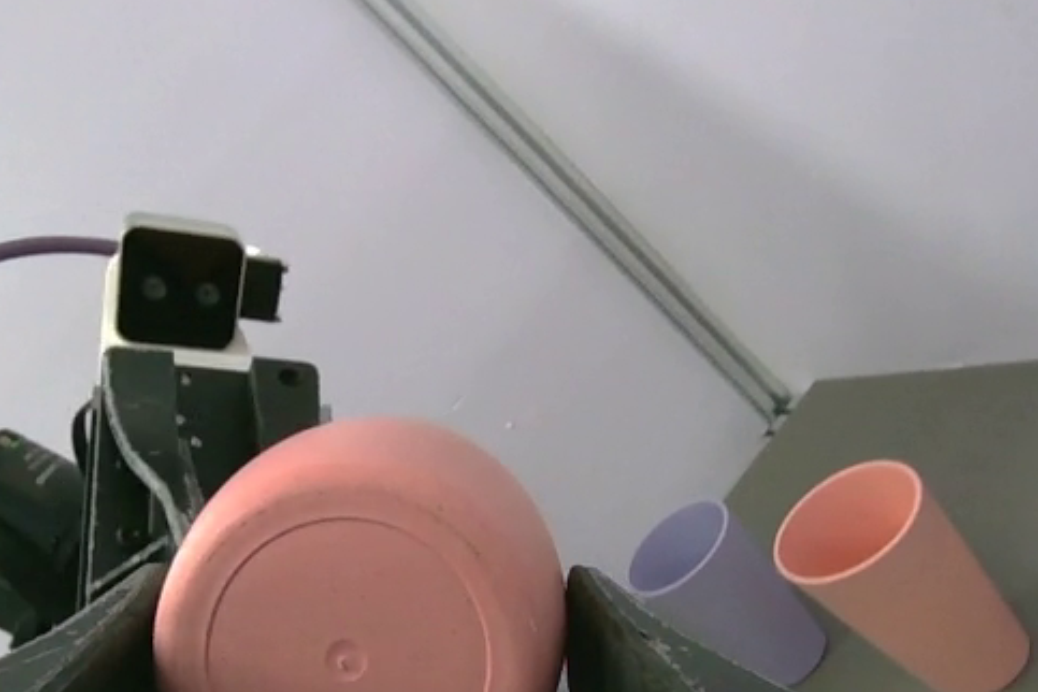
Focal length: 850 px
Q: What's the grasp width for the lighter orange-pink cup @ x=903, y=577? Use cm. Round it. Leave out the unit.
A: 8
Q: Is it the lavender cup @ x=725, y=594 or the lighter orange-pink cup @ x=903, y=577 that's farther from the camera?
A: lavender cup
